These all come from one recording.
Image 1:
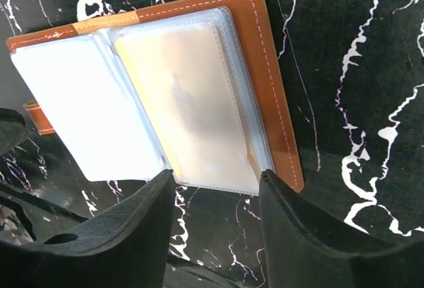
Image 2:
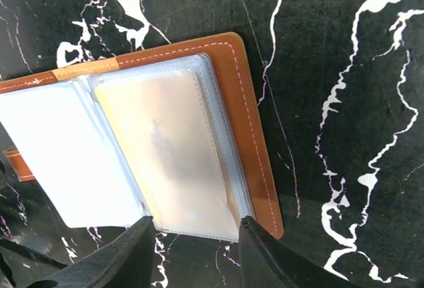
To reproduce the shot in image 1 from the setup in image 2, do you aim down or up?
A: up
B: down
B
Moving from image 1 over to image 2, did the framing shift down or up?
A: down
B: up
B
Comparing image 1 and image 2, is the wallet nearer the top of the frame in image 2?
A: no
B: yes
A
